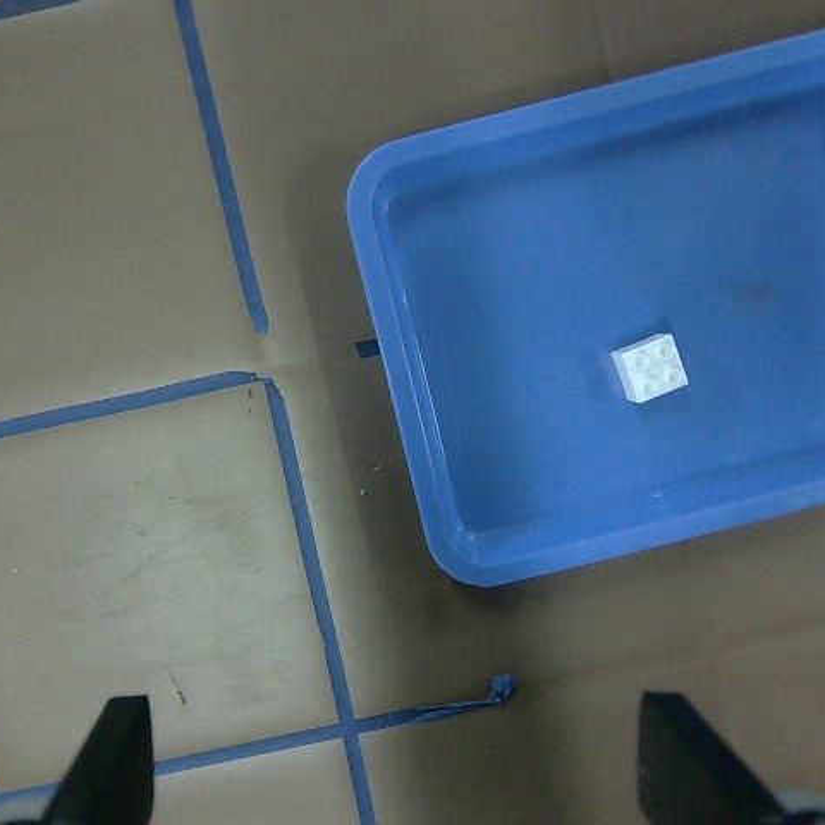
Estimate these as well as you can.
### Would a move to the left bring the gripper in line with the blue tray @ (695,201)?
no

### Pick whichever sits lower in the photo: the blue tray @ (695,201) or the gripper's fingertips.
the gripper's fingertips

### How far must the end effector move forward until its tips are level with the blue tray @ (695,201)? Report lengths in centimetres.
34.9 centimetres

